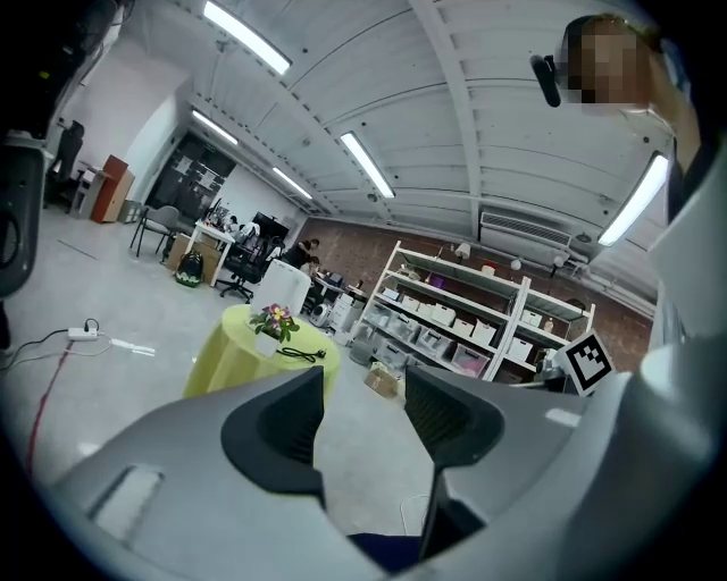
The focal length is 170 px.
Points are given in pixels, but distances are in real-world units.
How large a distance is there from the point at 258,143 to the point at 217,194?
6.165 ft

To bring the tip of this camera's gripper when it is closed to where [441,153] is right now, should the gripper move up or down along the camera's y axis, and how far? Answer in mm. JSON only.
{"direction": "up", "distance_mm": 1718}

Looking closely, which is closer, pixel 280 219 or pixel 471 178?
pixel 471 178

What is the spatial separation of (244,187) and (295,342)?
5393 millimetres

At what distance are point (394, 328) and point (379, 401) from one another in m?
1.005

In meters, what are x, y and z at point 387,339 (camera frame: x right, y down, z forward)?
(0.322, 0.744, 2.361)

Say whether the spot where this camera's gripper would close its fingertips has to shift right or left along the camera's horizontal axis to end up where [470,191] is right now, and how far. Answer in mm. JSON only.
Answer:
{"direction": "right", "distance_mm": 1332}

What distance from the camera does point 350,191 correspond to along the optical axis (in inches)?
131.60

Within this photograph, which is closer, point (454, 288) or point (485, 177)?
point (485, 177)

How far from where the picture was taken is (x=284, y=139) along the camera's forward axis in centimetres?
251.1

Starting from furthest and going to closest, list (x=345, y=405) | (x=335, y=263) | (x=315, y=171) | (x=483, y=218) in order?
(x=335, y=263), (x=315, y=171), (x=483, y=218), (x=345, y=405)

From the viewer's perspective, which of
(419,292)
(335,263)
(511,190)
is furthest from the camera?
(335,263)

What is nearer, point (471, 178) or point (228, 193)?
point (471, 178)

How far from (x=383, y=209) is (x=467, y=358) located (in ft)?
10.691

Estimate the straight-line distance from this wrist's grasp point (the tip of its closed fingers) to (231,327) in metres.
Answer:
0.546

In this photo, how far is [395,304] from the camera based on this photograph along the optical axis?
102.78 inches

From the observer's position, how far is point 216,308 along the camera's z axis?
1.600 m

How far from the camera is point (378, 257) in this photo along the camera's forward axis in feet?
12.376

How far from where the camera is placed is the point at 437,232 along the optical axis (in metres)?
3.084

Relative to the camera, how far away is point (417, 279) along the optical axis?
98.30 inches

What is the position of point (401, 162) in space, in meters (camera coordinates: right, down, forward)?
(0.532, -1.833, 2.160)

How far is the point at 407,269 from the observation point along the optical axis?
8.829 feet

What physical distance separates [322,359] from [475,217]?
2757 millimetres

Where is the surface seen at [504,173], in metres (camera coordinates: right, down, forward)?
(1.627, -1.339, 1.441)

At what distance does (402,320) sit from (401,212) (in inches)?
95.83

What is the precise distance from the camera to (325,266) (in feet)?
15.167

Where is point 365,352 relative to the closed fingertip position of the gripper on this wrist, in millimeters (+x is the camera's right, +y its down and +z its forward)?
(-8, 853, 2194)
